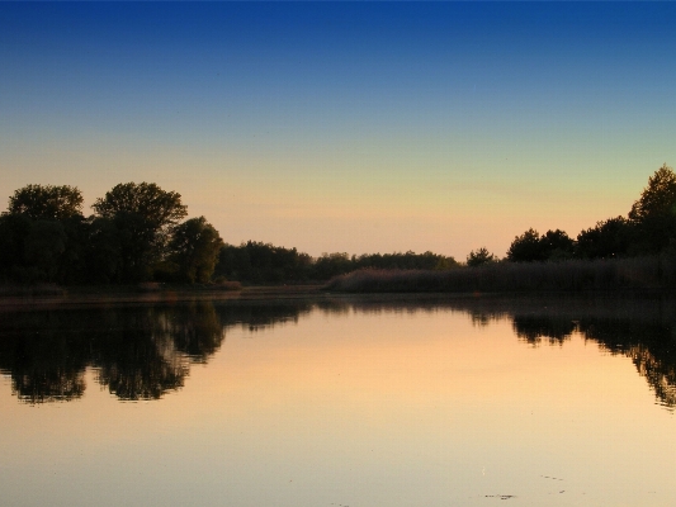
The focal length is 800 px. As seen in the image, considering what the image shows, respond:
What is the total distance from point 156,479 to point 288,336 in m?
13.2

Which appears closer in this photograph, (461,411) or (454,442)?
(454,442)

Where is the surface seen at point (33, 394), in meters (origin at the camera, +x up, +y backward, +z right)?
(-2.16, -12.24, -4.64)

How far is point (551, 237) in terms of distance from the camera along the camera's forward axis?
62092 mm

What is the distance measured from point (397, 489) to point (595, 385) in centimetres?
587

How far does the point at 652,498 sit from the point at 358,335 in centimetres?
1441

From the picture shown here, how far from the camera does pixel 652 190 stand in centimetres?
6827

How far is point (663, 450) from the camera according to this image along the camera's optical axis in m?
8.09

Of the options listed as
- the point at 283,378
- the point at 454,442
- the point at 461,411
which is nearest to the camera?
the point at 454,442

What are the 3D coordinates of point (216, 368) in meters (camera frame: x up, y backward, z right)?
(-2.09, -14.66, -2.22)

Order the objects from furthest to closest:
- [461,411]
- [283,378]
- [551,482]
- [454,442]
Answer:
[283,378] > [461,411] > [454,442] > [551,482]

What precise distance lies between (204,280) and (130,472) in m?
67.7

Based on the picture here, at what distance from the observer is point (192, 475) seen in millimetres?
7617

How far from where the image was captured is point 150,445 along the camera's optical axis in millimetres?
8778

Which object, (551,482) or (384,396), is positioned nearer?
(551,482)

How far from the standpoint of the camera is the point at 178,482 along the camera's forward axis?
7.44m

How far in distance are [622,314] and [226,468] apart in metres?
21.3

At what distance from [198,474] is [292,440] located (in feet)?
4.98

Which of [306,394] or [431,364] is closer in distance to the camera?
[306,394]

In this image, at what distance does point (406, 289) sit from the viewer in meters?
53.9

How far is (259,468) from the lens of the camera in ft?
25.7

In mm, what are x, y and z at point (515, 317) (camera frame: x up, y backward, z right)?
(-2098, -26392, 5814)

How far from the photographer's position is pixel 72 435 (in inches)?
369
